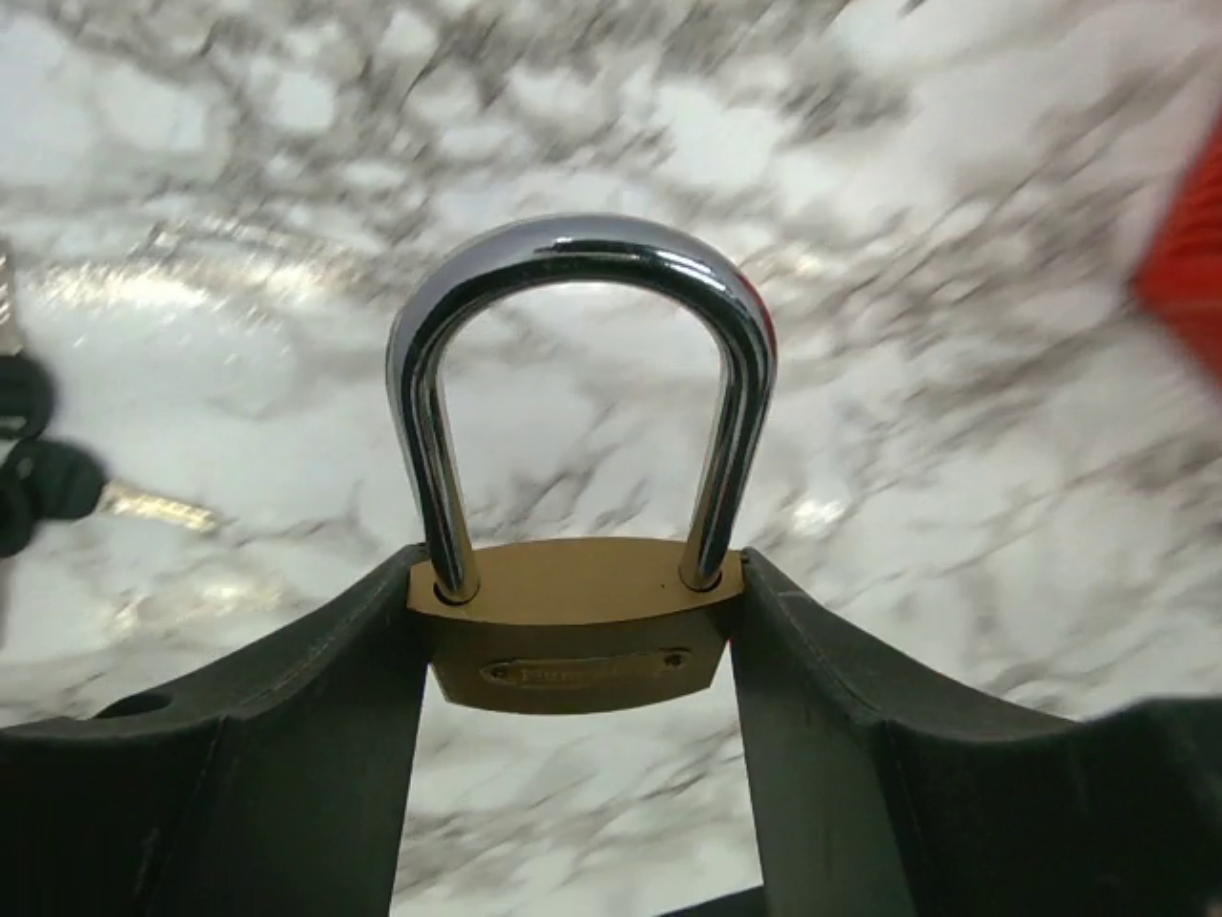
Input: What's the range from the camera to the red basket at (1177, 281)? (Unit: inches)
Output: 14.5
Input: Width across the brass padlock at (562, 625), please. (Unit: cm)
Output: 5.1
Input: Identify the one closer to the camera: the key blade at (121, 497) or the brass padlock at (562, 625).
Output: brass padlock
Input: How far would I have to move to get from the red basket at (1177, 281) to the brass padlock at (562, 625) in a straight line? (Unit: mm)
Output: 397
